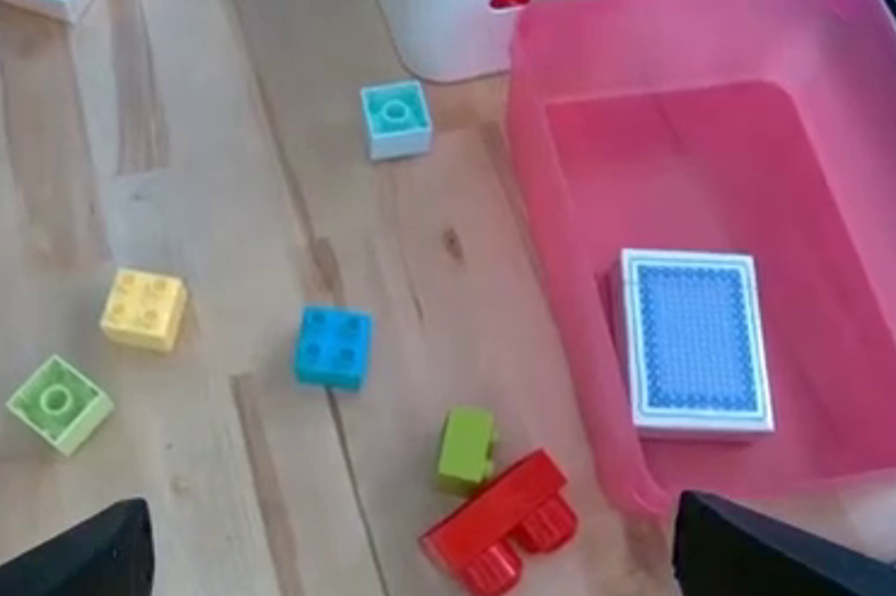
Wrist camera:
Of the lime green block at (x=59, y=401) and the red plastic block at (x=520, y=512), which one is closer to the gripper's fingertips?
The red plastic block
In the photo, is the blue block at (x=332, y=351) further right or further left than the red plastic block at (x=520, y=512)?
Left
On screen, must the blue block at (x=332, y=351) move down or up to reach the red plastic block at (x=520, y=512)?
Down
